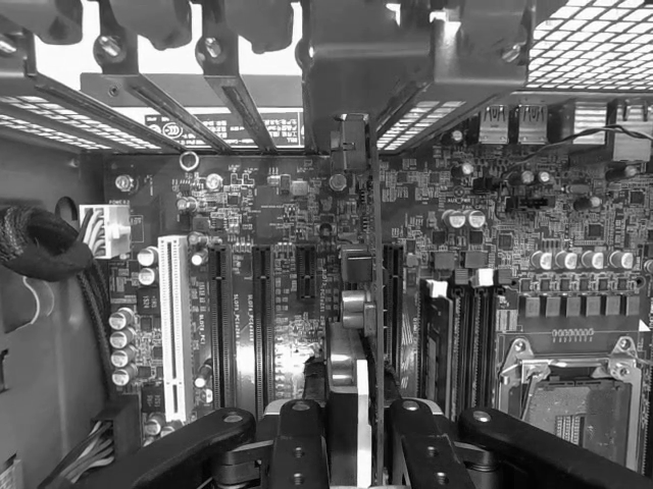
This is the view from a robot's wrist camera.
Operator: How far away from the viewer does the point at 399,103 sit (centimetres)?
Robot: Approximately 10.5 cm.
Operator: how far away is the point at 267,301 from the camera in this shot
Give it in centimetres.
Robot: Approximately 19.3 cm.
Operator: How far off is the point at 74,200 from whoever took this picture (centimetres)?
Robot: Approximately 17.7 cm.
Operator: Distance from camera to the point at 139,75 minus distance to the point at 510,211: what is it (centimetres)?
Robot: Approximately -11.2 cm.
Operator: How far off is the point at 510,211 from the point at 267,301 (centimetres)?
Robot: Approximately 12.6 cm.
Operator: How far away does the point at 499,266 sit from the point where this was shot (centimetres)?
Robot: Approximately 19.8 cm.
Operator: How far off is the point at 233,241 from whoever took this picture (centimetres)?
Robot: Approximately 19.2 cm.
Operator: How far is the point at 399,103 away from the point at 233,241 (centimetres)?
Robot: Approximately 11.3 cm.
